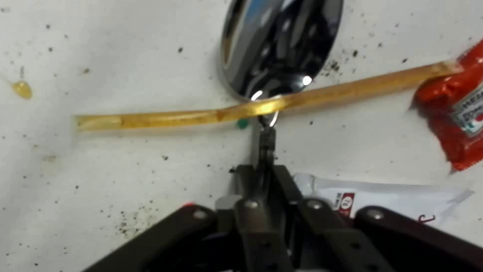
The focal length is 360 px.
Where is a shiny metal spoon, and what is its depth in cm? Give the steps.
Position in the image: (284, 39)
Endpoints: (220, 38), (335, 38)
Apparent size = 335 - 220 = 115 px
Real size: about 4.3 cm
Distance from the camera = focal length * real size / apparent size = 360 * 4.3 / 115 = 13.5 cm
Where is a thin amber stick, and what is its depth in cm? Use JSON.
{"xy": [172, 119], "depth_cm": 14.9}
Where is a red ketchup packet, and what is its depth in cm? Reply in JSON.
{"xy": [481, 108], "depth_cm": 17.1}
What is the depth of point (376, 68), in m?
0.158
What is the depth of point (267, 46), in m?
0.132
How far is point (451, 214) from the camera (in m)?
0.218
